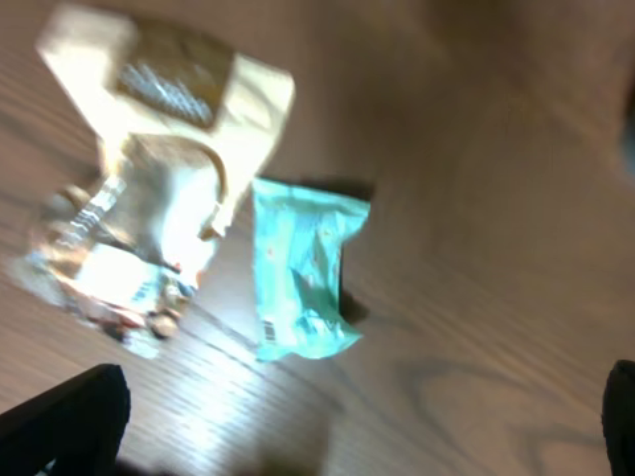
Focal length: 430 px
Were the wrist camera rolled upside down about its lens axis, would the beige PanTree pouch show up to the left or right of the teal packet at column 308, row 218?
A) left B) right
B)
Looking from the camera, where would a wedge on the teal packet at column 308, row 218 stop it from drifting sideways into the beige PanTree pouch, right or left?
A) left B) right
A)
